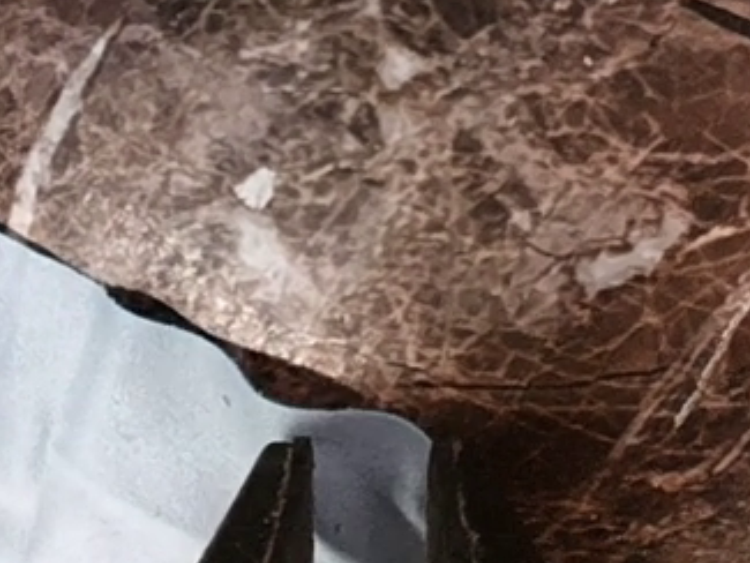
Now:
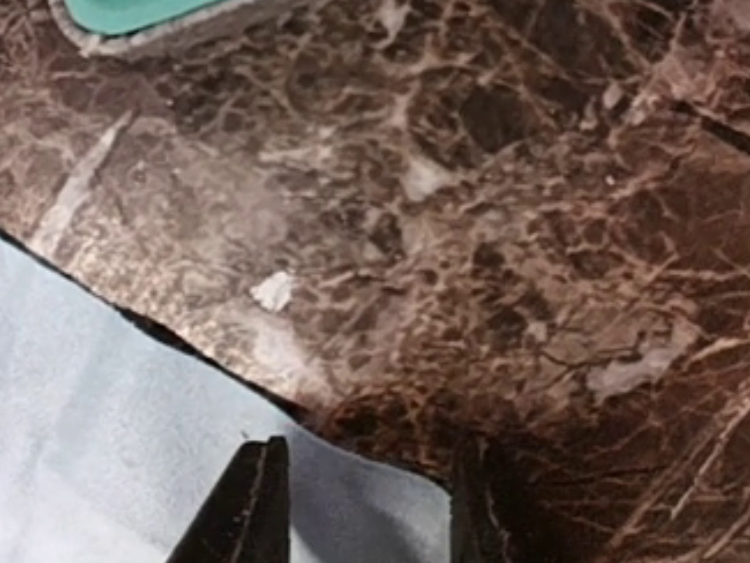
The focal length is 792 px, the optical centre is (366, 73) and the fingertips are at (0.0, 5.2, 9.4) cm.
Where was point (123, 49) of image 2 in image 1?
out of view
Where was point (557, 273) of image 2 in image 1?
[538, 158]
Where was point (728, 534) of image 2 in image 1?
[738, 445]
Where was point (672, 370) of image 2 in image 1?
[666, 261]
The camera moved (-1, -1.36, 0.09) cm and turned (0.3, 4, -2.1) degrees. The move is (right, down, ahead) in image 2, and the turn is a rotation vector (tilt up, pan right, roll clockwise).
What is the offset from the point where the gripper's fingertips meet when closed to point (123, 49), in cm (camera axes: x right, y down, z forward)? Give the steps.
Same point in image 1: out of view, so can't triangulate
Depth by eye ~ 8.8 cm
Right of the camera = (x - centre x) * depth / focal length = (123 - 366) * 8.8 / 792 = -2.7 cm
Down from the camera = (y - centre y) * depth / focal length = (49 - 73) * 8.8 / 792 = -0.3 cm
From the fingertips = (right, down, depth) - fingertips = (-2.7, -0.3, 8.8) - (0.0, 5.2, 9.4) = (-2.7, -5.5, -0.6) cm
Between the fingers? no
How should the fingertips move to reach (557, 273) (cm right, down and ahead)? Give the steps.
Same point in image 1: (538, 158)
Lens distortion: small
Corrected for the turn = (538, 158) rotated by (-0.3, -4, 2.1) degrees = (478, 166)
Disparity in y = 166 - 273 = -107 px
Pixels from centre = 166 - 73 = 93 px
Depth = (focal length * move down - pixels from centre * move ahead) / disparity = (792 * (-1.36) - 93 * 0.09) / (-107) = (-1077.12 - 8.37) / (-107) = -1085.49 / (-107) = 10.1 cm
Right of the camera ~ 2.6 cm
Down from the camera ~ 2.7 cm
From the fingertips = (right, down, depth) - fingertips = (2.6, 2.7, 10.1) - (0.0, 5.2, 9.4) = (2.6, -2.5, 0.7) cm
Between the fingers? no
